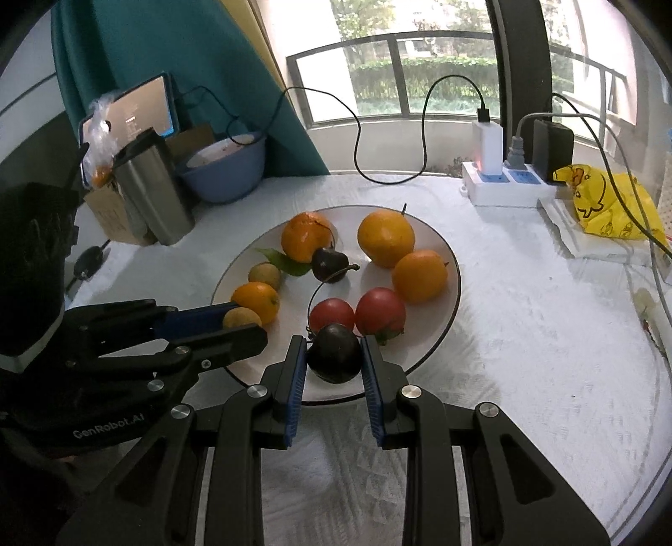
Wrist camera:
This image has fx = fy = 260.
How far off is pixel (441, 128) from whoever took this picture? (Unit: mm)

1351 millimeters

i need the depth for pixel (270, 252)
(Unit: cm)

22.2 centimeters

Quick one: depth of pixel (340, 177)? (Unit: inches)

14.0 inches

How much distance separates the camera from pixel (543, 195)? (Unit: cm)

20.1 centimeters

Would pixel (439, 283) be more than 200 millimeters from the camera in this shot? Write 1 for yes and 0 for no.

0

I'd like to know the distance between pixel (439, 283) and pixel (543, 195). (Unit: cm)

19.4 centimeters

